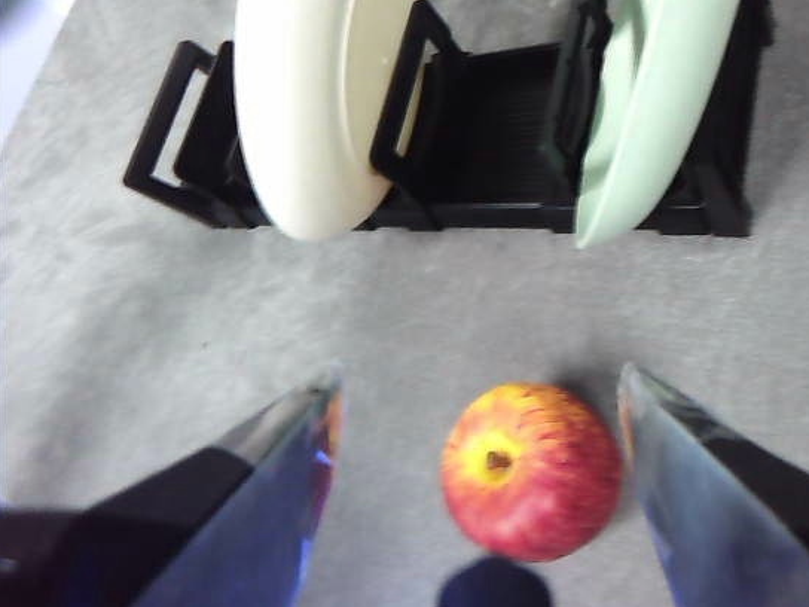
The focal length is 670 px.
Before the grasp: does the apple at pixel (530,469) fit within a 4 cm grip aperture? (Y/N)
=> N
